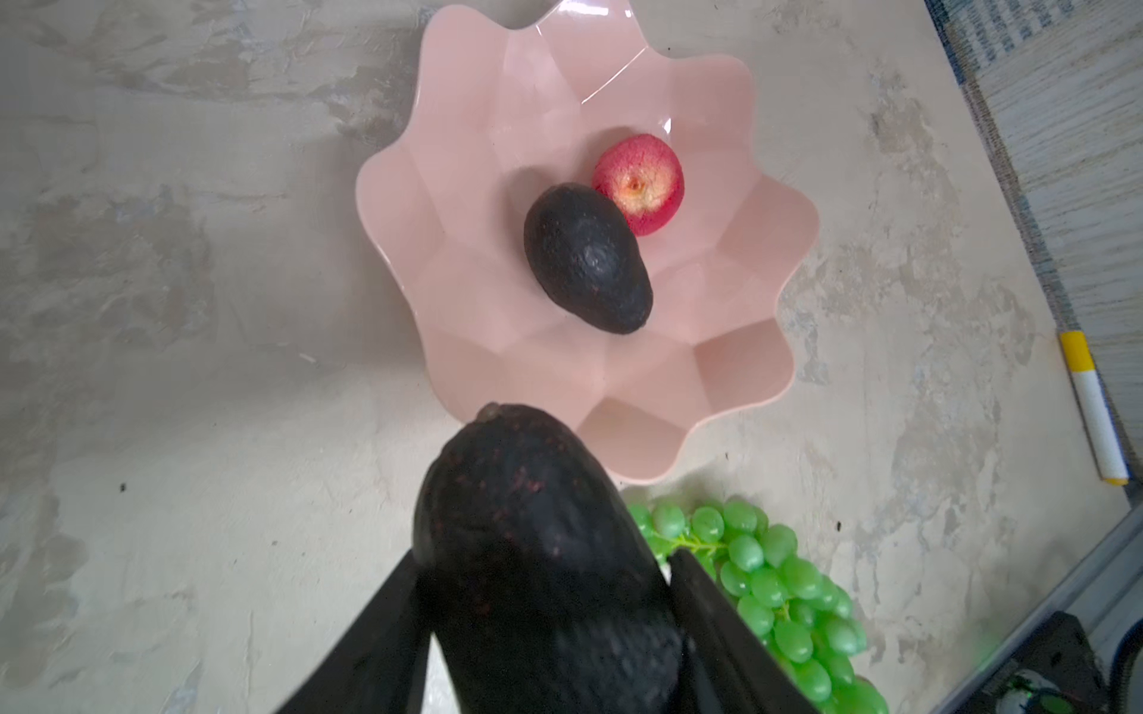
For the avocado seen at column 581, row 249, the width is 5.7 centimeters.
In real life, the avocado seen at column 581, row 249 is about 8.7 centimeters long.
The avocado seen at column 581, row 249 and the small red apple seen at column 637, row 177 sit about 6.3 centimeters from each other.
